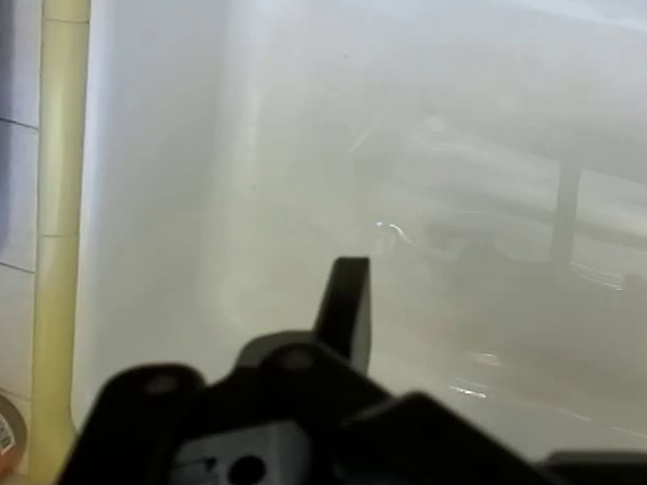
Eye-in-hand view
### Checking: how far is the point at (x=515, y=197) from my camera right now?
The distance from the camera to the point at (x=515, y=197) is 63.1 centimetres.

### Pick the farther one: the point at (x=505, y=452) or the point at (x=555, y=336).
Of the point at (x=505, y=452) and the point at (x=555, y=336), the one with the larger depth is the point at (x=555, y=336).

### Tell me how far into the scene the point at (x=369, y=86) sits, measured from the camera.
The distance from the camera to the point at (x=369, y=86) is 64.2 centimetres.

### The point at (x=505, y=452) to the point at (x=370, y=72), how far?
The Euclidean distance from the point at (x=505, y=452) to the point at (x=370, y=72) measures 57.6 centimetres.

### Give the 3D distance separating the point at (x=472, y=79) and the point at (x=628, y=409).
The point at (x=628, y=409) lies at a distance from the point at (x=472, y=79) of about 32.7 centimetres.

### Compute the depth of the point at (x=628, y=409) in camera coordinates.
From the viewpoint of this photo, the point at (x=628, y=409) is 66.0 centimetres away.

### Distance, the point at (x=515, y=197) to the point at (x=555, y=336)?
The distance of the point at (x=515, y=197) from the point at (x=555, y=336) is about 13.4 centimetres.

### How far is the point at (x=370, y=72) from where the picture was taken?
Relative to the camera, the point at (x=370, y=72) sits at a depth of 63.7 centimetres.

